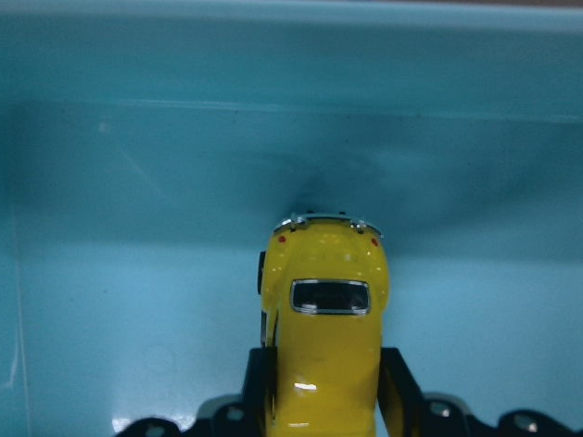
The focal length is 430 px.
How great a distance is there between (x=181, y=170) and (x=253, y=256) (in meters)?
0.048

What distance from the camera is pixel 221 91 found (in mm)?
156

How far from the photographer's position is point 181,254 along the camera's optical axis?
0.187 meters

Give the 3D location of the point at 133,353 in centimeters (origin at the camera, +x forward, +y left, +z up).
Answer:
(19.5, 7.2, -6.1)

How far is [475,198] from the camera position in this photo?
17.9cm

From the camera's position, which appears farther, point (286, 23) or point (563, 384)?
point (563, 384)

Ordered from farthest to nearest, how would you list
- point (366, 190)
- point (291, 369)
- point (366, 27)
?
point (366, 190), point (291, 369), point (366, 27)

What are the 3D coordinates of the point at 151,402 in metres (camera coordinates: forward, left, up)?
(0.199, 0.065, -0.085)

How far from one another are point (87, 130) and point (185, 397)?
126 mm

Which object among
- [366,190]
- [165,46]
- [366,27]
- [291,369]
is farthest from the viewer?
[366,190]

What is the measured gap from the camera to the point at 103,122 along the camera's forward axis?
0.179 meters

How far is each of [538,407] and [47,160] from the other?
0.794 ft

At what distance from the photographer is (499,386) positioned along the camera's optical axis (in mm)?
191

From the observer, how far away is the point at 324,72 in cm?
11.6

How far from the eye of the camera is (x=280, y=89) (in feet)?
0.474

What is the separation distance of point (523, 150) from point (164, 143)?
0.487ft

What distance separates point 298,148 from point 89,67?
0.083 m

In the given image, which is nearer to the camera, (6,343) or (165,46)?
(165,46)

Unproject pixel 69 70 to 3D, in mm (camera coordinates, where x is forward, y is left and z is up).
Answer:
(130, 67, 45)

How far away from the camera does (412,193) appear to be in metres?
0.179

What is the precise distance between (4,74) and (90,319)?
4.23 inches

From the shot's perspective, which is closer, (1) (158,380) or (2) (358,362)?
(2) (358,362)

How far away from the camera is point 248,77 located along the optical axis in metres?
0.131
